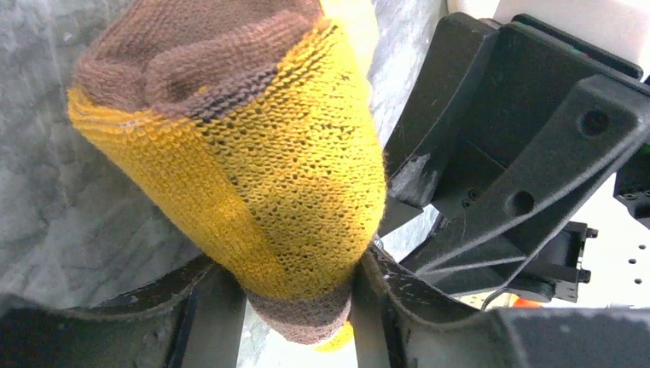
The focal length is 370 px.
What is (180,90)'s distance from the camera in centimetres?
7.6

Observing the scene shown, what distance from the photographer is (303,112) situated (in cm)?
7.6

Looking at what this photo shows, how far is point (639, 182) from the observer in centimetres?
20.1

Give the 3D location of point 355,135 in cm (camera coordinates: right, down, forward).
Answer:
(0.7, -1.1, 8.6)

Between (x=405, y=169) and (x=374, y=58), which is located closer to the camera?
(x=405, y=169)

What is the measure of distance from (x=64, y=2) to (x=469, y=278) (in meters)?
0.179

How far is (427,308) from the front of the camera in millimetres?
70

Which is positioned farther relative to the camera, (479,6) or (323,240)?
(479,6)

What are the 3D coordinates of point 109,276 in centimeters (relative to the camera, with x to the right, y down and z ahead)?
(-6.7, 2.9, 11.1)

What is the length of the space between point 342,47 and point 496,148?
0.338ft

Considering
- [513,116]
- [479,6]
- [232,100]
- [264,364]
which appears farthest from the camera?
[479,6]

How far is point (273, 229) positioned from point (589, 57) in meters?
0.120

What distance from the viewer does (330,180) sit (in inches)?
3.43

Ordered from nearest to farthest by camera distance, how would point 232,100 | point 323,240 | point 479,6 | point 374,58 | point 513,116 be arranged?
point 232,100, point 323,240, point 513,116, point 374,58, point 479,6

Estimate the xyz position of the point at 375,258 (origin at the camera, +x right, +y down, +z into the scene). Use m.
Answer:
(0.014, 0.021, 0.106)

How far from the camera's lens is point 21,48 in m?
0.083

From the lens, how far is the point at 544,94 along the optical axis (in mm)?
132

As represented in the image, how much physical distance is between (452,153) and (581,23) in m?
0.067

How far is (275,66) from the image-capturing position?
0.236 ft

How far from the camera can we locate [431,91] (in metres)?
0.150

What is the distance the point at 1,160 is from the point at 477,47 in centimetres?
14.7

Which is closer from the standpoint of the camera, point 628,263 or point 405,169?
point 405,169

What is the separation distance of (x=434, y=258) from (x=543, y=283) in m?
0.306
